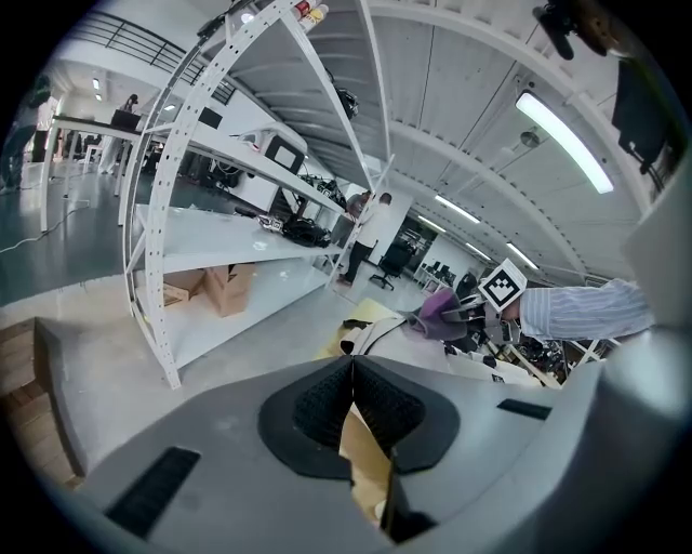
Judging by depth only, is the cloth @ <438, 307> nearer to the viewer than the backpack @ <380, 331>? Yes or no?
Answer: No
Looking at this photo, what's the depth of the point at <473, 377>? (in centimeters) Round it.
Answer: 25 cm
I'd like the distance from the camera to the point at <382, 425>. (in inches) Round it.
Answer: 3 in
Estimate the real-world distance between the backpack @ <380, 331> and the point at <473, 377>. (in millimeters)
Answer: 213 mm
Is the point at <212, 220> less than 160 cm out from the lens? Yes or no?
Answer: Yes
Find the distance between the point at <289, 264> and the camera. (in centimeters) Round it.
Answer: 199 cm
